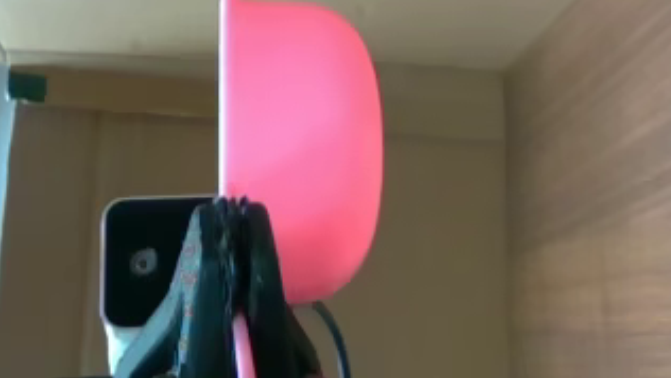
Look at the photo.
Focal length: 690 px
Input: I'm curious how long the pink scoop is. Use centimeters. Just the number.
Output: 6.8
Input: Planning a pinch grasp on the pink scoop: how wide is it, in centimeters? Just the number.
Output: 3.4
